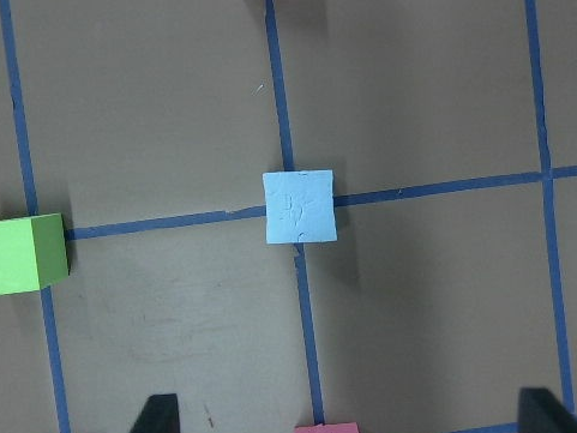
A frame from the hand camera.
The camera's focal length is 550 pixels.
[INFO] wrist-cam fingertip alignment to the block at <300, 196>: Left 1.4 cm, up 3.1 cm
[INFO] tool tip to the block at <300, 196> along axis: 31.0 cm
